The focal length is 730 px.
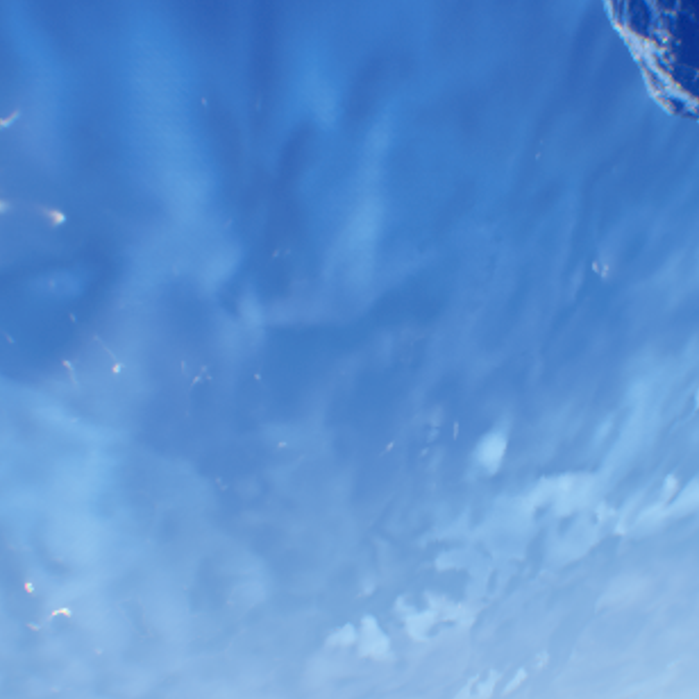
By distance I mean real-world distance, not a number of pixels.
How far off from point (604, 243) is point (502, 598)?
447 inches

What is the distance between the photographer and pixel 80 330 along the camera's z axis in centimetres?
1080

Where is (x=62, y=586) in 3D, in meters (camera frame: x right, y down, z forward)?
(-5.29, 4.54, 14.68)

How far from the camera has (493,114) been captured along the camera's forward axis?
958 centimetres

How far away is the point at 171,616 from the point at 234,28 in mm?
12322

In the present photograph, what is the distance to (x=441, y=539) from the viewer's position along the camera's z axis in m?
16.3

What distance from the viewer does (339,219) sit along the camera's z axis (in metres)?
10.3

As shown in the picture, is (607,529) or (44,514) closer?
(44,514)

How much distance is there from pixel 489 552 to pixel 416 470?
14.0 ft

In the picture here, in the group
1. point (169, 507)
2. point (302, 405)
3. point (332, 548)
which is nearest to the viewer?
point (302, 405)

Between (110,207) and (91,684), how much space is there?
1246 cm

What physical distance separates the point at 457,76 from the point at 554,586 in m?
14.8

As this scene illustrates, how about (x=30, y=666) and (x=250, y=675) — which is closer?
(x=30, y=666)

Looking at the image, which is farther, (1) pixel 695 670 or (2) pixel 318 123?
(1) pixel 695 670

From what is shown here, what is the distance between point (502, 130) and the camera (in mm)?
9760

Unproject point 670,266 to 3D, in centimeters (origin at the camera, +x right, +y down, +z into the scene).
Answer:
(563, -143, 1199)

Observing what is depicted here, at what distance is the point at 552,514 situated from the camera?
16637 millimetres

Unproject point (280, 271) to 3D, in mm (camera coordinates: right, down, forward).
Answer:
(-899, -1095, 10690)

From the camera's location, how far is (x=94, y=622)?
15.7 meters

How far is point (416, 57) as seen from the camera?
8.93 meters

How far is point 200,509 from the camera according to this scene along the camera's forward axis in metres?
13.9

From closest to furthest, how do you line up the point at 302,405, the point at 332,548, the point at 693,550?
the point at 302,405 < the point at 332,548 < the point at 693,550

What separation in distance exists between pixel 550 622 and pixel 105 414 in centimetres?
1493
